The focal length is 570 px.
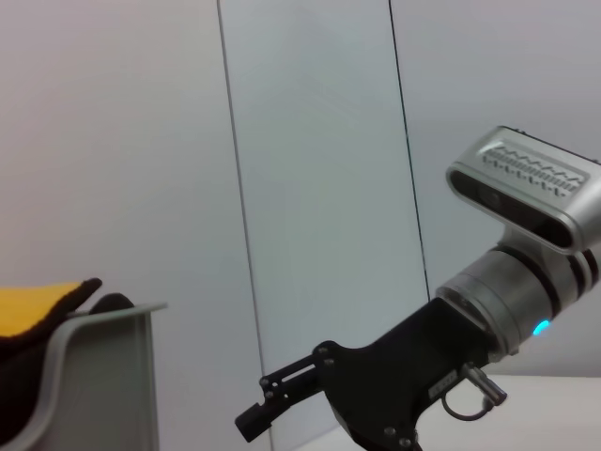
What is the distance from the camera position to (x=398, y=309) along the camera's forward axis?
2.755 feet

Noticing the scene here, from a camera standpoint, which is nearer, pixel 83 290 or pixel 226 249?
pixel 83 290

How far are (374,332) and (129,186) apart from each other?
16.26 inches

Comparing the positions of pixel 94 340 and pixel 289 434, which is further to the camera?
pixel 289 434

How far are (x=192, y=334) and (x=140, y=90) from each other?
24.0 cm

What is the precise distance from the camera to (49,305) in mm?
326

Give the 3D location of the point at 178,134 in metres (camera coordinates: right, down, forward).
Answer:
(-0.115, -0.093, 0.571)

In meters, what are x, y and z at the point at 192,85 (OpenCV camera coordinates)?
(-0.104, -0.146, 0.590)

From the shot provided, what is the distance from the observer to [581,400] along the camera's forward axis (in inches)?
27.04

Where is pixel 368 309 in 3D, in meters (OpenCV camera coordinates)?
(0.102, 0.112, 0.785)

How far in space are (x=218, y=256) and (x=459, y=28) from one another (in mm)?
526

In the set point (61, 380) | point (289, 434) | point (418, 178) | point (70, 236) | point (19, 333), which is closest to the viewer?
point (61, 380)

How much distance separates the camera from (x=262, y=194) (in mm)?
654

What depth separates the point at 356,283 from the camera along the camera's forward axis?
77.1cm

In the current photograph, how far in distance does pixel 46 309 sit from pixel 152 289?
215mm

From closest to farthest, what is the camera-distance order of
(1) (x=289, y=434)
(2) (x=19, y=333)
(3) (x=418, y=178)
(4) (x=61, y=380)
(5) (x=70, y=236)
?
(4) (x=61, y=380), (2) (x=19, y=333), (5) (x=70, y=236), (1) (x=289, y=434), (3) (x=418, y=178)

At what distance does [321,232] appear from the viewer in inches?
28.63

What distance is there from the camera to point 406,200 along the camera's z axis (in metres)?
0.883

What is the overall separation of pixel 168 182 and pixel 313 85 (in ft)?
0.894

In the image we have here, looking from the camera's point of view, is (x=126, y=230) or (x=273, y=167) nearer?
(x=126, y=230)

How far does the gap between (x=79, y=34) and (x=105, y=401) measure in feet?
1.236

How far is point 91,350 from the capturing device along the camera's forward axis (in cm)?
21.8

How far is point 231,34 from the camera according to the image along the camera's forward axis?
2.097ft
